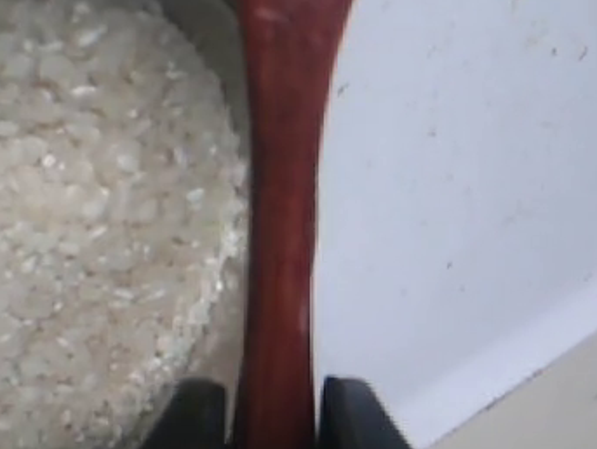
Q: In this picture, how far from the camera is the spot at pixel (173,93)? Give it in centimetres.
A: 15.0
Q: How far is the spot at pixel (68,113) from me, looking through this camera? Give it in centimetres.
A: 14.9
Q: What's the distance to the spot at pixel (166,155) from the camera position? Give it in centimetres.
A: 15.6
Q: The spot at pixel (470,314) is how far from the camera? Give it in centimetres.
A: 31.4
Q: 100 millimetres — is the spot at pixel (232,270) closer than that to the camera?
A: no
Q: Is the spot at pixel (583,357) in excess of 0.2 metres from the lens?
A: yes
